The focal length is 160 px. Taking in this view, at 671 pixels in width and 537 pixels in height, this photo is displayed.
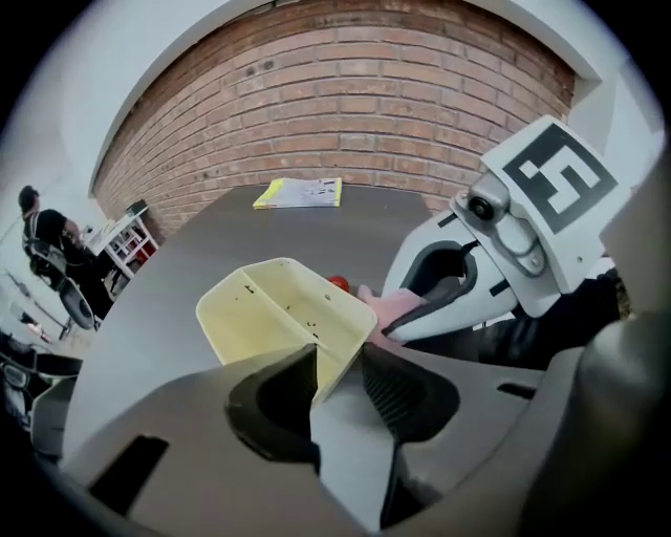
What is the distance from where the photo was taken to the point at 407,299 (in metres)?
0.109

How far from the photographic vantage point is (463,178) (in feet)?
1.420

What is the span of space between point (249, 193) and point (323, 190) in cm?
31.8

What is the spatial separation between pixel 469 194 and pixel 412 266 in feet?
0.222

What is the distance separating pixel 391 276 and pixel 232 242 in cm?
37.1

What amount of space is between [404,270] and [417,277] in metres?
0.013

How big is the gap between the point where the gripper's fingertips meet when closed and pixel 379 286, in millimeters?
149

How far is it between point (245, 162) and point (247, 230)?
422 millimetres

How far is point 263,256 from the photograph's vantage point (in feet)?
0.990

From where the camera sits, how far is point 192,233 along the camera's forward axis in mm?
390

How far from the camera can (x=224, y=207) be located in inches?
19.33

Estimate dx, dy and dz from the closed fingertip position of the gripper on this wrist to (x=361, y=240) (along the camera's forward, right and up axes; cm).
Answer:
(21.4, 4.2, 10.7)

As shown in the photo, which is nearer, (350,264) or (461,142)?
(350,264)

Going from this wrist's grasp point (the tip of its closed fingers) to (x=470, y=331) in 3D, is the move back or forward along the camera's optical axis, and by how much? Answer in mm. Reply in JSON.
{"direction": "forward", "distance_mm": 70}

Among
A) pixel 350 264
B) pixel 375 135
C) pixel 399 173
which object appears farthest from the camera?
pixel 399 173

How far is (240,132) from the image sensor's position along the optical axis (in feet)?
1.488

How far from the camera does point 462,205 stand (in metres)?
0.097

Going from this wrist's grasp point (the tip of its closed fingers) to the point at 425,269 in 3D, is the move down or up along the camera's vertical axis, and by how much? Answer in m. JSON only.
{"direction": "up", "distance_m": 0.051}

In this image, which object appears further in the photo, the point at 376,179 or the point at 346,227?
the point at 376,179

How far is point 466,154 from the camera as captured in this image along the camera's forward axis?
1.232 feet

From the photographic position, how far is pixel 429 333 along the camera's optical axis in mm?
100

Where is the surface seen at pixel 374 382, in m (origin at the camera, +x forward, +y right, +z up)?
(0.084, 0.023, -0.073)

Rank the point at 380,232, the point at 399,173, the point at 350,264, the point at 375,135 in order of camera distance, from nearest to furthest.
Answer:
the point at 350,264
the point at 380,232
the point at 375,135
the point at 399,173

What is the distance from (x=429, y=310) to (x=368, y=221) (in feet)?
1.000

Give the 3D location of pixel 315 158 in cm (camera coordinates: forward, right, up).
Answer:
(51.1, -8.1, 39.3)

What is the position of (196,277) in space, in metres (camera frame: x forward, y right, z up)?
(0.268, -0.295, -0.024)

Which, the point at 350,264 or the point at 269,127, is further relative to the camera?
the point at 269,127
